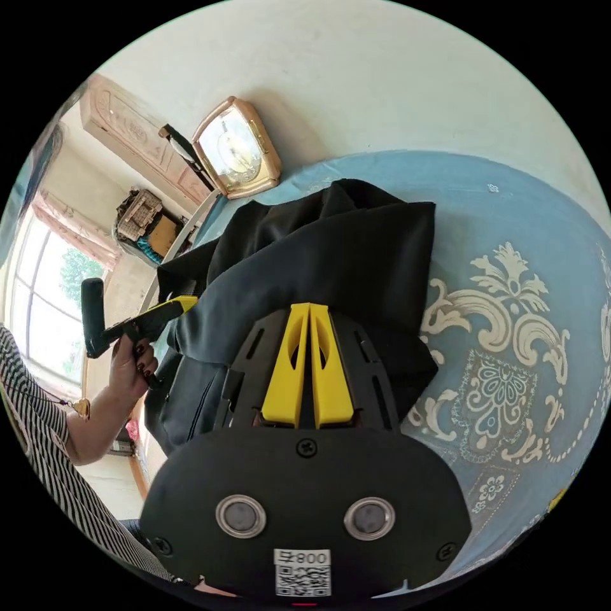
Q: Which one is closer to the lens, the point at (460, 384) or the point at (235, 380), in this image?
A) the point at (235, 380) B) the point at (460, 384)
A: A)
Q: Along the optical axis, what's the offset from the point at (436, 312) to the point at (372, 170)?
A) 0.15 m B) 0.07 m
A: A)
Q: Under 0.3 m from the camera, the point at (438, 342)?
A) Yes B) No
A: A)
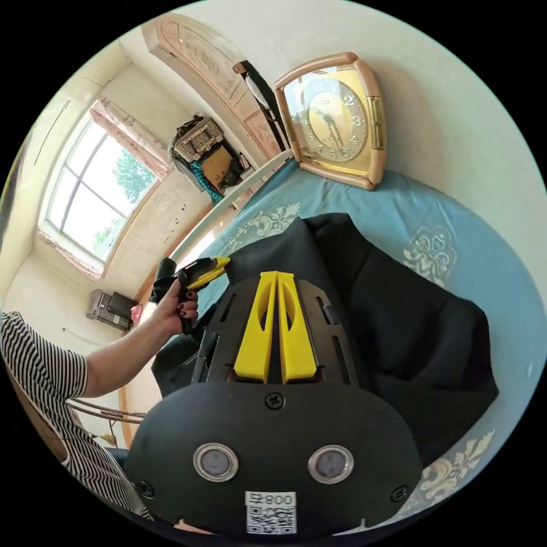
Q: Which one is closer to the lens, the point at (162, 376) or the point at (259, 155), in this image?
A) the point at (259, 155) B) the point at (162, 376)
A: B)
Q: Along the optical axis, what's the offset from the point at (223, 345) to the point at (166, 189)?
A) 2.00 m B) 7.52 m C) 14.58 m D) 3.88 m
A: A)
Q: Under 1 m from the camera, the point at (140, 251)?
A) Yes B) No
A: B)
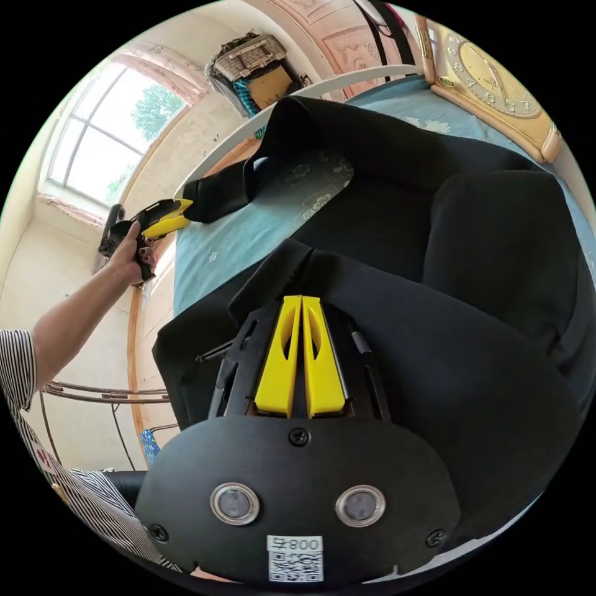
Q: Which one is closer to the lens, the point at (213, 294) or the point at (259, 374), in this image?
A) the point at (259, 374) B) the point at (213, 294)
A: A)
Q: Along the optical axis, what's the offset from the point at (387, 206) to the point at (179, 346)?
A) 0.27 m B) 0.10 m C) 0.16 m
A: B)
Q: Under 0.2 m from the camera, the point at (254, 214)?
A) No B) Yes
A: A)
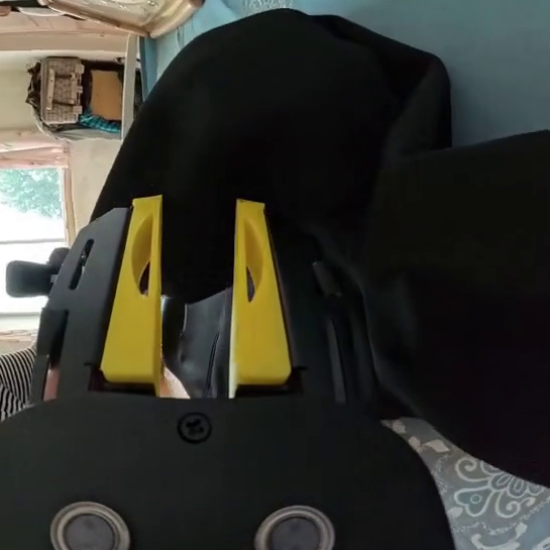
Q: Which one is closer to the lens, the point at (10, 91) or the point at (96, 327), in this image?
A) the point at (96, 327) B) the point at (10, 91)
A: A)
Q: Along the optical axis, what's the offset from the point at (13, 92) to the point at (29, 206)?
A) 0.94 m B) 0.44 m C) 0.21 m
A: A)
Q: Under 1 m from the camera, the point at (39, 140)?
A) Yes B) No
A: B)
